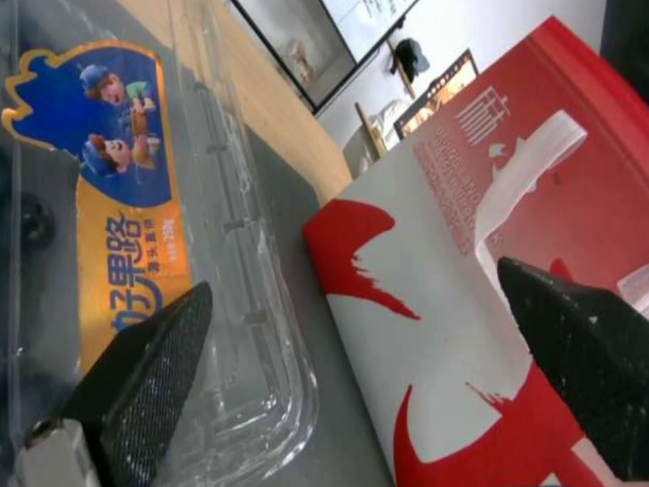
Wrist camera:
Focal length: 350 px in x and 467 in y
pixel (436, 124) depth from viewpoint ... 343 mm
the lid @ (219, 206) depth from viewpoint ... 275 mm
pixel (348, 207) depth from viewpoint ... 371 mm
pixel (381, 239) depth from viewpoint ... 344 mm
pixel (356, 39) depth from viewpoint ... 2870 mm
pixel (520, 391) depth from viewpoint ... 273 mm
